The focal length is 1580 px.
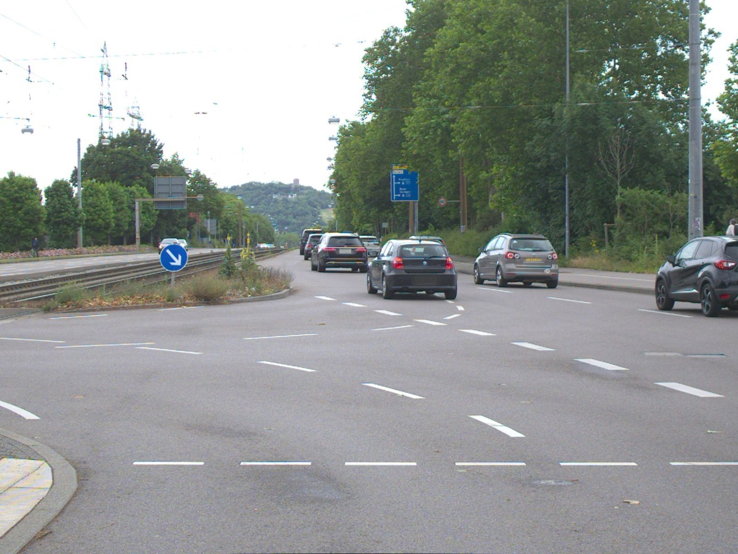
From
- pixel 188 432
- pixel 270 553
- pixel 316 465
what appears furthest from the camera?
pixel 188 432

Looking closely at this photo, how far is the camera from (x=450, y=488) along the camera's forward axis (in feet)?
33.1

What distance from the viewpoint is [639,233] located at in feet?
192

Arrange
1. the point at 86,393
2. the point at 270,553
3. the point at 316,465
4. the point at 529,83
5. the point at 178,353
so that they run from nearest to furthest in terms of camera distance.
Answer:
the point at 270,553 → the point at 316,465 → the point at 86,393 → the point at 178,353 → the point at 529,83

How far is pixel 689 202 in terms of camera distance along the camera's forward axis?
5779 cm

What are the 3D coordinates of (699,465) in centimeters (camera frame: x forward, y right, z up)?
(1102, 230, -130)

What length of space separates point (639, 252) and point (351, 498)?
4823 centimetres

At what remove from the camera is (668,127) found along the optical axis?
2460 inches

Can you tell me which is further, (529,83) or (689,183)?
(529,83)

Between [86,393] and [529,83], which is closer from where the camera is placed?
[86,393]

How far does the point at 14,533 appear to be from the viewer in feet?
26.9

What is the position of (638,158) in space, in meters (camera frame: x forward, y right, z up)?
(63.44, 10.80, 4.73)

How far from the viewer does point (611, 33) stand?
67610 mm

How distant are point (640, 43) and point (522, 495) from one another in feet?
196

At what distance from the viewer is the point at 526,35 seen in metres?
69.1

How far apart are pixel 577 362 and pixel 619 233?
4124cm

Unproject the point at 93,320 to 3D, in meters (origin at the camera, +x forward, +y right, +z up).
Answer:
(28.16, -4.92, -0.77)

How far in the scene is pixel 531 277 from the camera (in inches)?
1775

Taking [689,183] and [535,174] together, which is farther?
[535,174]

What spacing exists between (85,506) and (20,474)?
123 centimetres

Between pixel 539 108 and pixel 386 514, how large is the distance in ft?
194

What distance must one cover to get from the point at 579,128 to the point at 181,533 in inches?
2183

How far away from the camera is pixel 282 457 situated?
11.3 m
